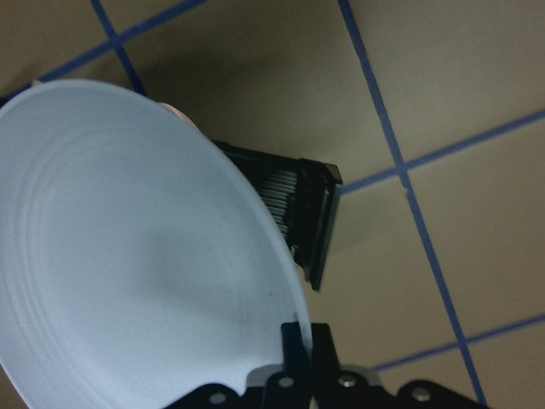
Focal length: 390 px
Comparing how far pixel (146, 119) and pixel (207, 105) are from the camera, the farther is pixel (207, 105).
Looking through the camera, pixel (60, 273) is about 219 millimeters away.
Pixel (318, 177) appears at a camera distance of 391 millimeters.
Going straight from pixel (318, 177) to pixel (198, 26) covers 204 millimeters.
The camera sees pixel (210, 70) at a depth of 428 millimeters.
